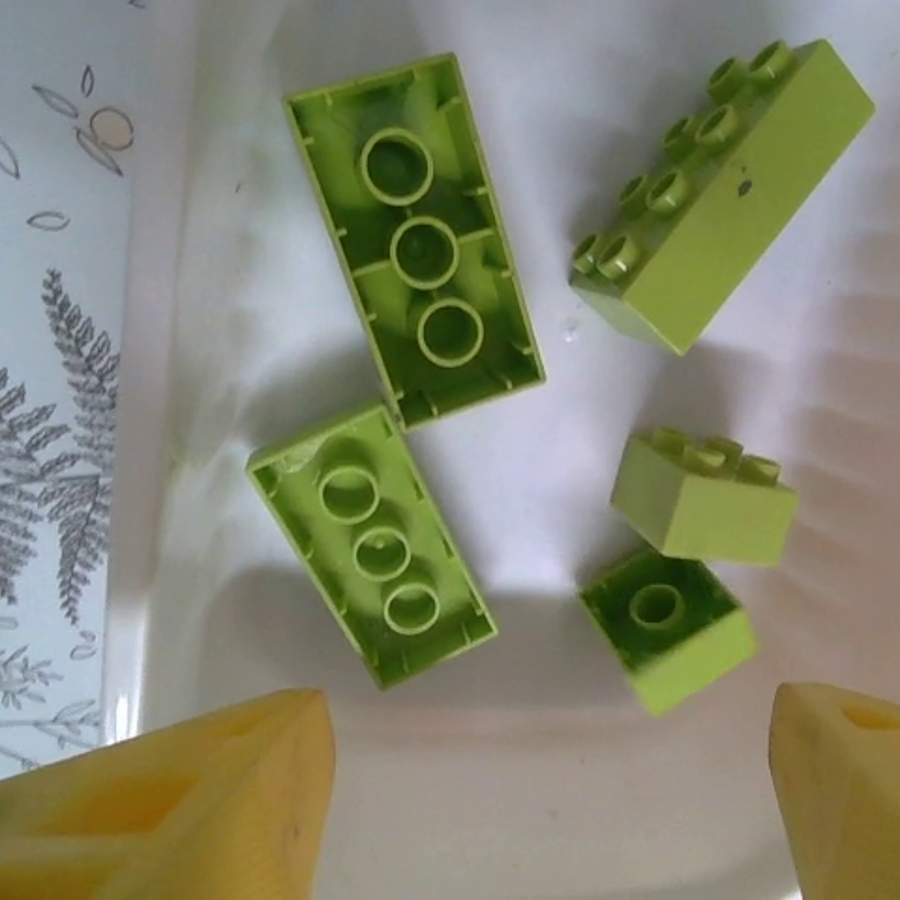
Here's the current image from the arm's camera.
After a 40 mm push forward along its pointing axis, is the end effector still shy of the green brick @ 743,164?
A. Yes
B. No
A.
Quick one: in the hand's frame, is the green brick @ 743,164 up or down from the tool line, and how far?
A. 60 mm down
B. 60 mm up
B.
Compute the lateral displacement of the green brick @ 743,164 from the center of the fingertips.
A. 37 mm left
B. 37 mm right
B.
